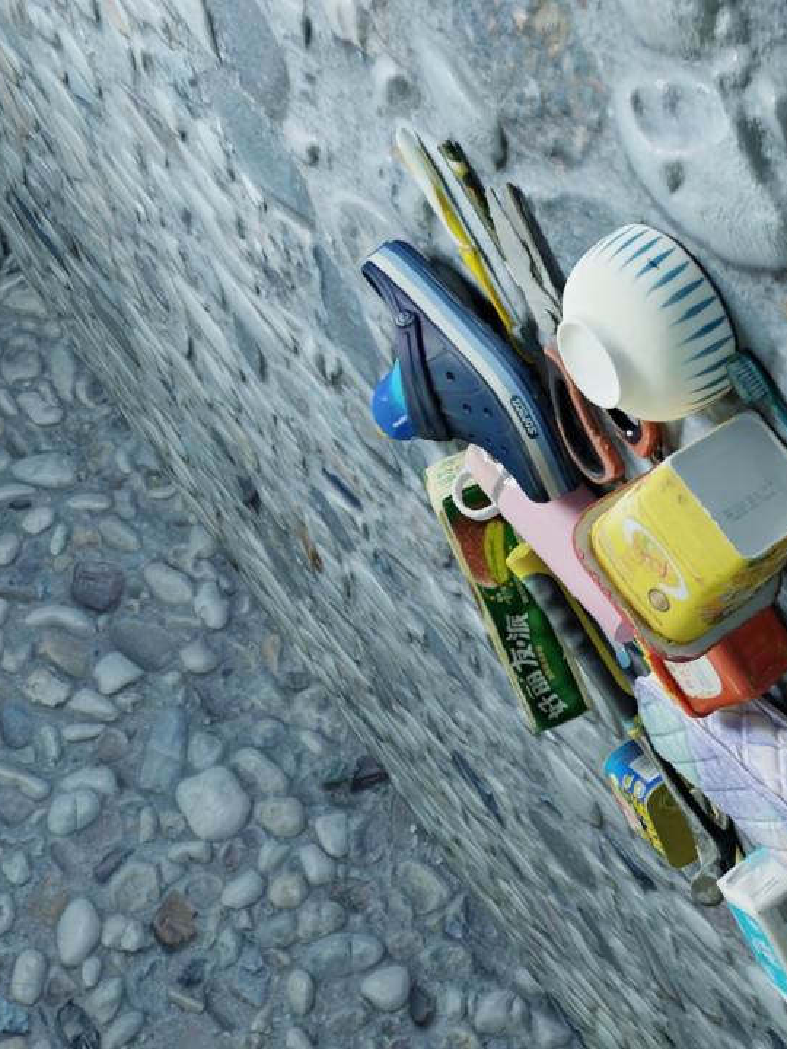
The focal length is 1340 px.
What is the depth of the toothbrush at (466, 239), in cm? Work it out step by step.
Edge pixels: (400, 125), (535, 353)
Physical size parallel to the image plane ≈ 19.1 cm
Size in pixels = √((535 - 400)² + (353 - 125)²) = 265 px
Distance from the camera = focal length × physical size / size in pixels = 1340 × 19.1 / 265 = 96.6 cm
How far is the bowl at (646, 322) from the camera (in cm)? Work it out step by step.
Edge pixels: (646, 225), (646, 420)
Physical size parallel to the image plane ≈ 11.4 cm
Size in pixels = 420 - 225 = 195 px
Distance from the camera = focal length × physical size / size in pixels = 1340 × 11.4 / 195 = 78.3 cm
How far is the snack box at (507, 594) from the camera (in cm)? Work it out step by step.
Edge pixels: (446, 457), (564, 723)
Physical size parallel to the image plane ≈ 25.9 cm
Size in pixels = √((564 - 446)² + (723 - 457)²) = 291 px
Distance from the camera = focal length × physical size / size in pixels = 1340 × 25.9 / 291 = 119.3 cm
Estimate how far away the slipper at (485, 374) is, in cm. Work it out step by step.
Edge pixels: (363, 265), (580, 487)
Physical size parallel to the image plane ≈ 23.4 cm
Size in pixels = √((580 - 363)² + (487 - 265)²) = 310 px
Distance from the camera = focal length × physical size / size in pixels = 1340 × 23.4 / 310 = 101.1 cm
